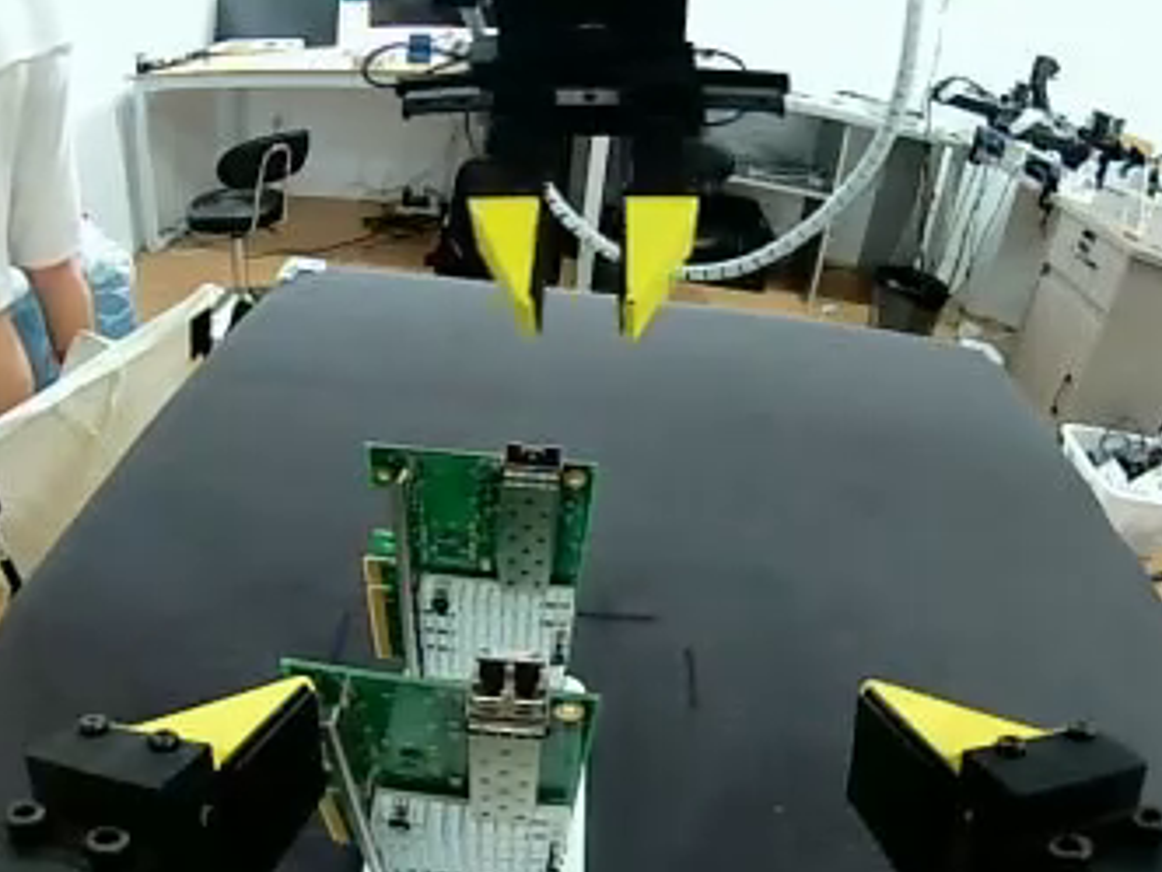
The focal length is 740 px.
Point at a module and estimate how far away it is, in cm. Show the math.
Pixel: (474, 565)
Edge pixels: (365, 563), (582, 563)
Apparent span = 582 − 365 = 217 px
Actual span ≈ 6.7 cm
Distance = focal length × actual span ÷ apparent span = 740 × 6.7 ÷ 217 = 22.8 cm
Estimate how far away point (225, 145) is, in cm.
279.6
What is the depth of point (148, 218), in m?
2.433
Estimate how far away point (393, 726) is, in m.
0.147
